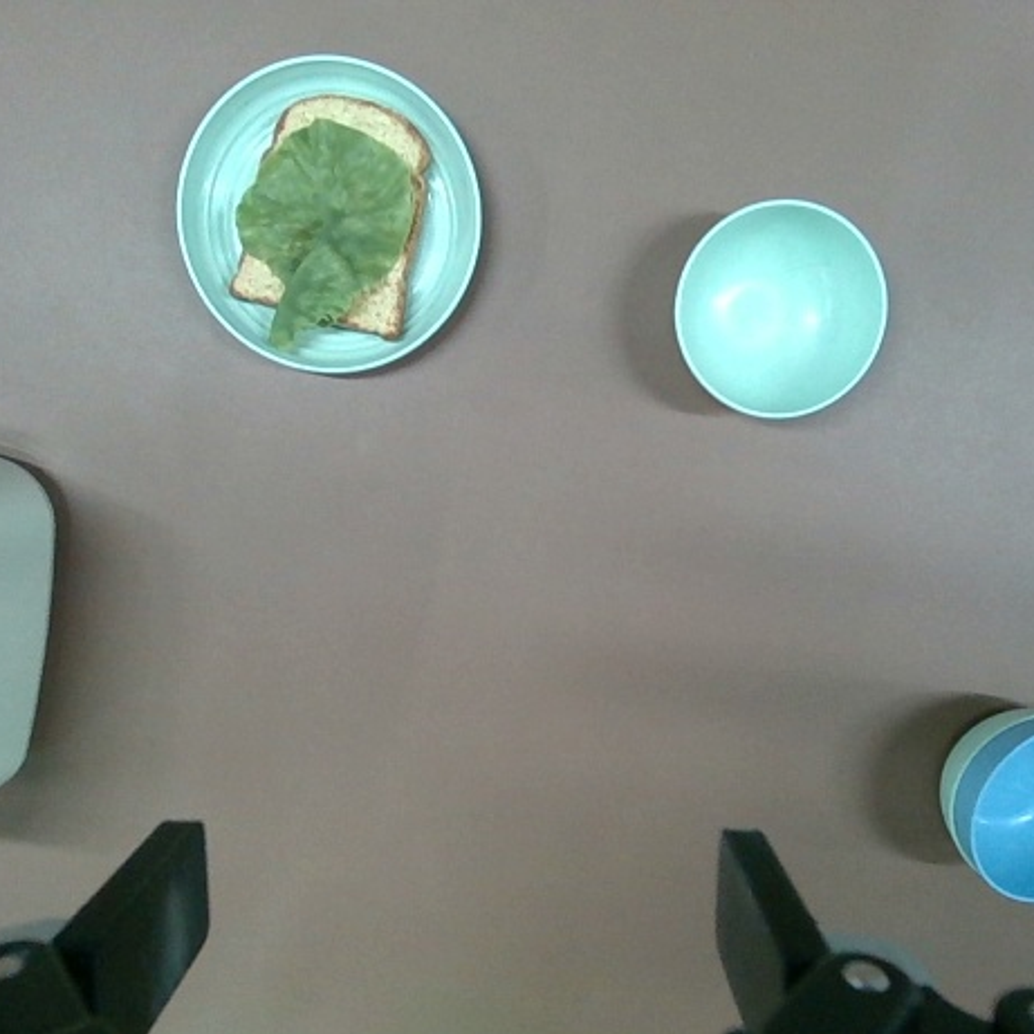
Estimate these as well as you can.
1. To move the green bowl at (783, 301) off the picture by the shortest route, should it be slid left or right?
right
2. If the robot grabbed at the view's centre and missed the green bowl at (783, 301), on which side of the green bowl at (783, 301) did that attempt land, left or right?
left
